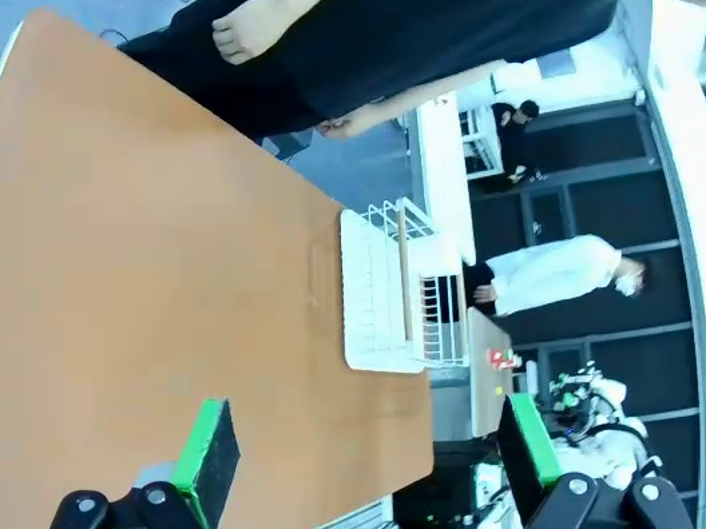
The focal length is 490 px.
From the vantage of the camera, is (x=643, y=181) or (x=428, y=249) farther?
(x=643, y=181)

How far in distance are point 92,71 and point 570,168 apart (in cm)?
372.7

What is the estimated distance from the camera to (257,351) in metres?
0.64

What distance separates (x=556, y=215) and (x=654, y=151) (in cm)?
97.1

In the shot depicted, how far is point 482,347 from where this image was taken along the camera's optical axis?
2.06m

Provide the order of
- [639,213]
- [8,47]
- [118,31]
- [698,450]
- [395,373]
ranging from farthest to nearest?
[639,213], [698,450], [118,31], [395,373], [8,47]

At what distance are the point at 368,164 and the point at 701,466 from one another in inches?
121.53

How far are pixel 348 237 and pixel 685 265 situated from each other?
3.13 metres

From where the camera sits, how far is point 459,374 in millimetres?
2057

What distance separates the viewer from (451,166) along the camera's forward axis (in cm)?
171.1

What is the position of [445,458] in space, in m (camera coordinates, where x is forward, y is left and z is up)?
(1.782, -0.364, -0.765)

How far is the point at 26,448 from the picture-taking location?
1.034 feet

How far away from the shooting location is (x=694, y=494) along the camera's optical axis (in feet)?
8.22

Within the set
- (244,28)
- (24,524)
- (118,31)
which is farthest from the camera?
(118,31)

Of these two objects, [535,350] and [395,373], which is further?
[535,350]

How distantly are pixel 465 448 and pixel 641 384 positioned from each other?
1901mm

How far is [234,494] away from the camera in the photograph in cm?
53.6

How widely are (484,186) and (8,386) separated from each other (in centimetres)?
388.4

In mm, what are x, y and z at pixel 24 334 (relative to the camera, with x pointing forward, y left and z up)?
(340, 276, -57)

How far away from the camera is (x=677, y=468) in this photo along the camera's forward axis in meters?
2.63

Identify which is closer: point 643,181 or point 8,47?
point 8,47

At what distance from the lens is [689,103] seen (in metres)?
3.03

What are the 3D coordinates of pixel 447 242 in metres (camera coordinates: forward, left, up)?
(1.108, -0.218, 0.052)
